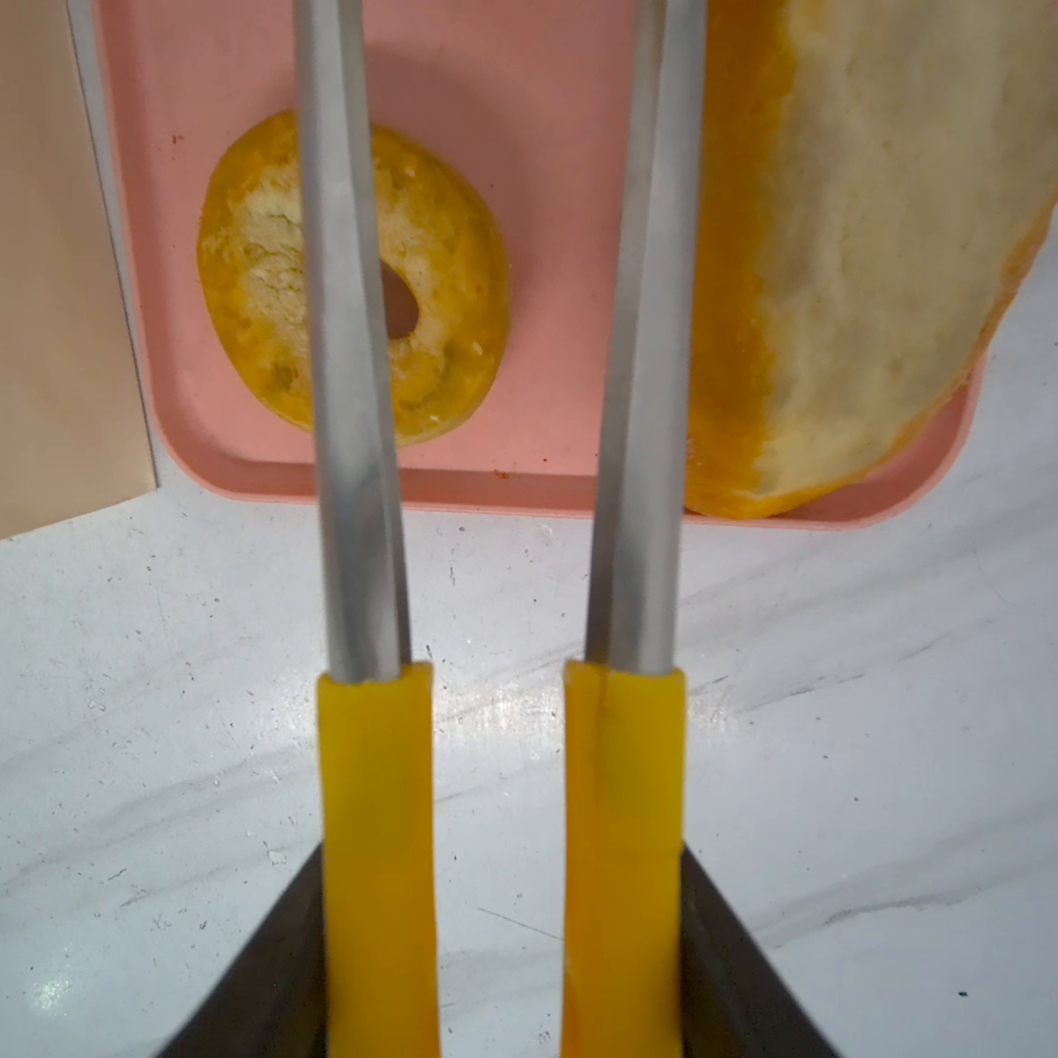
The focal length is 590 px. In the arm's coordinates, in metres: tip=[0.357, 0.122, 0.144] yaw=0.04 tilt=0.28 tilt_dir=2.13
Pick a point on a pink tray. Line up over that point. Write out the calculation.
Pink tray: at (503, 82)
Spot straight below the gripper: (555, 596)
Gap right in the picture ~ -0.019 m
Gap up in the picture ~ 0.155 m
Picture right, in the arm's axes = (cos(yaw), sin(yaw)) = (cos(0.04), sin(0.04)) = (0.999, 0.040)
Picture up, in the arm's axes = (-sin(yaw), cos(yaw)) = (-0.040, 0.999)
Move = gap right * picture right + gap up * picture up = -0.019 * (0.999, 0.040) + 0.155 * (-0.040, 0.999) = (-0.025, 0.154) m
New position = tip + move = (0.357, 0.122) + (-0.025, 0.154) = (0.332, 0.276) m
Length of the move = sqrt((-0.025)**2 + 0.154**2) = 0.156 m
Lined up before the move (within 0.02 m)? 0.156 >= 0.02, so no
